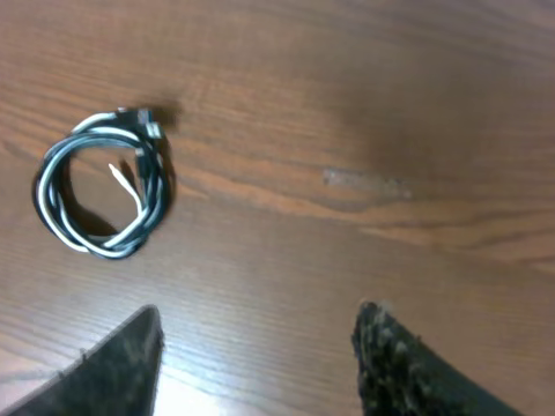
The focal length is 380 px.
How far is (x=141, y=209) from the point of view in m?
0.337

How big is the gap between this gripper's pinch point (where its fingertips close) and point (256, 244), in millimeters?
245

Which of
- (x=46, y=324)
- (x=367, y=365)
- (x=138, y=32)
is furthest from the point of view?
(x=138, y=32)

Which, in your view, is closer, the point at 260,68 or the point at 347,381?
the point at 347,381

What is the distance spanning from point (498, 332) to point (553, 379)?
5.6cm

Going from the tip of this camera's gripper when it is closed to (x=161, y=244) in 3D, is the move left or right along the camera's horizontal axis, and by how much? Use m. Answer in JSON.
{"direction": "left", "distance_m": 0.100}

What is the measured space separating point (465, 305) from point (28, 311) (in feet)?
1.280

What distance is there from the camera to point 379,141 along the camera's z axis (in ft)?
1.165

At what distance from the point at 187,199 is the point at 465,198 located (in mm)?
253

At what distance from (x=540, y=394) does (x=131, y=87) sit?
17.95 inches

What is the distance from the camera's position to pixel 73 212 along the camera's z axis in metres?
0.338

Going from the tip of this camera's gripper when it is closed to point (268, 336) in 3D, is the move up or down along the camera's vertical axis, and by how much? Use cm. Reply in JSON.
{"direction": "down", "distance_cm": 7.8}

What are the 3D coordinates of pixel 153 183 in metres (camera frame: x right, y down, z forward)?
(-0.110, -0.022, 0.326)

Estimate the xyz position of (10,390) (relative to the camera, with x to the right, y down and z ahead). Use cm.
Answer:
(-23.7, 16.2, 31.6)

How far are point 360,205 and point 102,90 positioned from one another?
271 mm

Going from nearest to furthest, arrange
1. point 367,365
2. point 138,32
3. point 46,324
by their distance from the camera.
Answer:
point 367,365 < point 46,324 < point 138,32

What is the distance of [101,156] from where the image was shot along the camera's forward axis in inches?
13.62

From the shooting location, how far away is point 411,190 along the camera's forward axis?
35.0cm

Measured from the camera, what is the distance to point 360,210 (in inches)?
13.61

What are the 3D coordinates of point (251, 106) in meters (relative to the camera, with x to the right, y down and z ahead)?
(-0.025, -0.096, 0.356)

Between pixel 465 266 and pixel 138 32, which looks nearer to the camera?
pixel 465 266

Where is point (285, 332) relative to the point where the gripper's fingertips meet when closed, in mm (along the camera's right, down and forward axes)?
(13, 74, 235)

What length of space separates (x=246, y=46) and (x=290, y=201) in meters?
0.159

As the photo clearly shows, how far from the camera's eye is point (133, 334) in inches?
2.99

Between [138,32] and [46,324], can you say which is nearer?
[46,324]

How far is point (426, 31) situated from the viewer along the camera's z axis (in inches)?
14.63

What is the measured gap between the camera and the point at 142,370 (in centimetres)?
7.6
